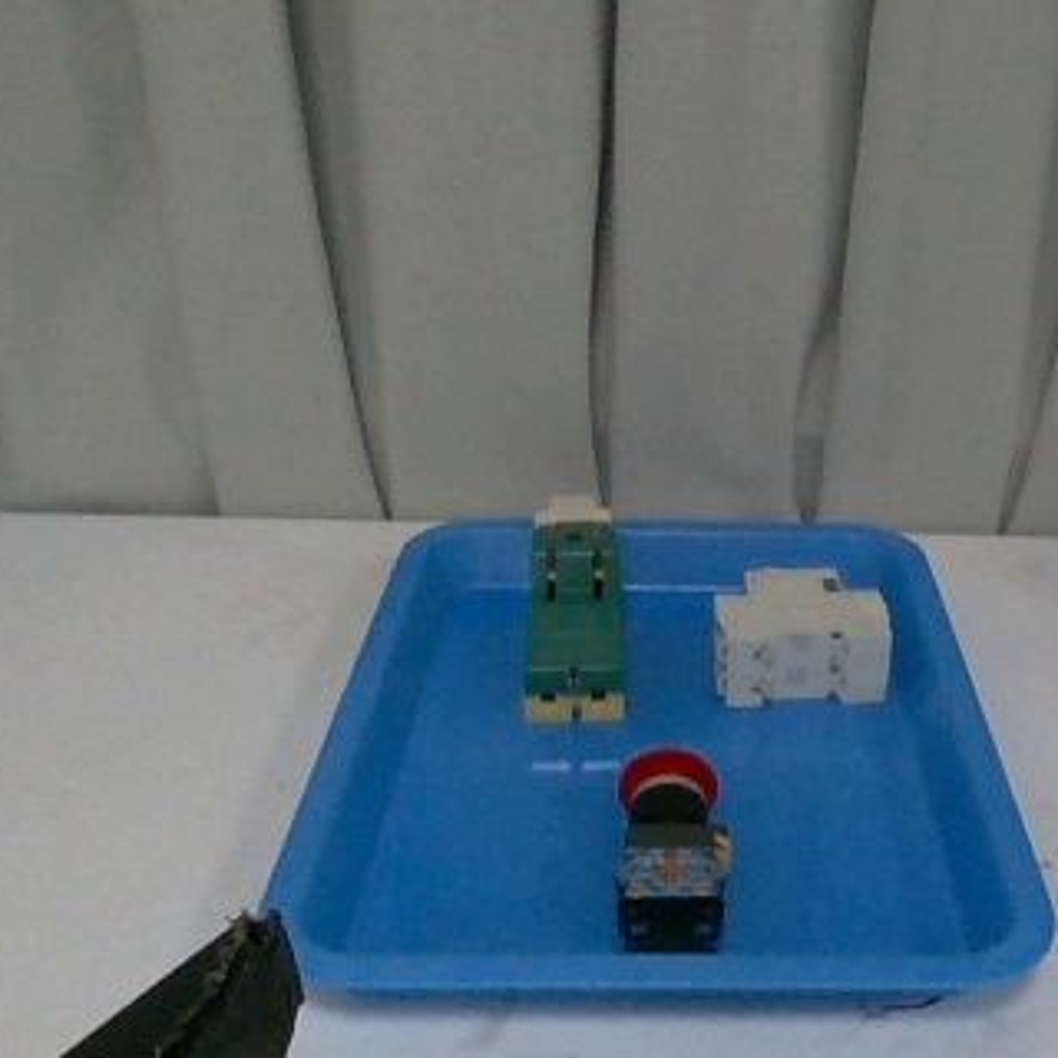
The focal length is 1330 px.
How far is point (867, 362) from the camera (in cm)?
66.9
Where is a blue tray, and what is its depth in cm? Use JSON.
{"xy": [461, 831], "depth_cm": 52.3}
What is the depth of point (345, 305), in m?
0.67
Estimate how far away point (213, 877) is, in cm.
50.0
